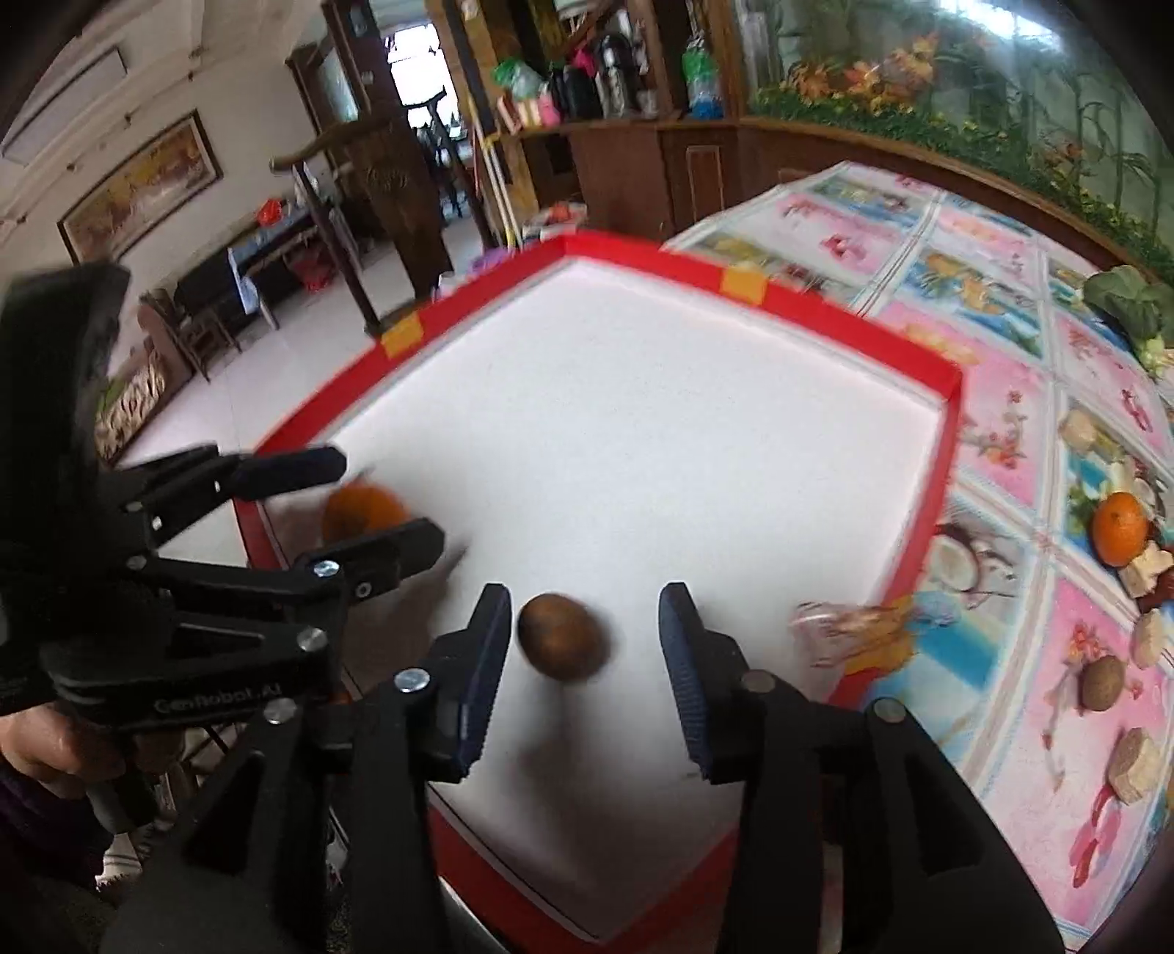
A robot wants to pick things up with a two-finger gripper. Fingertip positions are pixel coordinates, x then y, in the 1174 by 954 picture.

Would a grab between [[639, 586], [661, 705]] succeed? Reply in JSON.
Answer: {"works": false, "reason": "misses"}

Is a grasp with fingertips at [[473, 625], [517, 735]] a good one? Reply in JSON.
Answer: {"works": false, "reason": "misses"}

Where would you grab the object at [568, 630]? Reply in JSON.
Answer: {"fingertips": [[502, 682], [619, 602]]}

